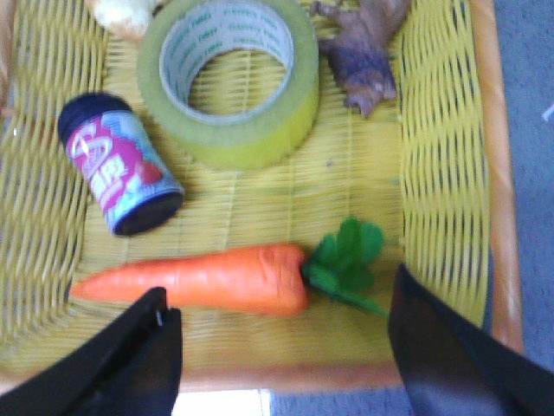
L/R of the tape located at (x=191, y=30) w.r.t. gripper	left
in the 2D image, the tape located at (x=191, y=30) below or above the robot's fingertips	above
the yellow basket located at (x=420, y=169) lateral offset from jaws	right 89 millimeters
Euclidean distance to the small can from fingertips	152 millimeters
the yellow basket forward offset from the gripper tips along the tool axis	166 millimeters
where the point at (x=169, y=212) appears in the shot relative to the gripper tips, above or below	above
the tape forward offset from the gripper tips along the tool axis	200 millimeters
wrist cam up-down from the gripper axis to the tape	up 75 millimeters
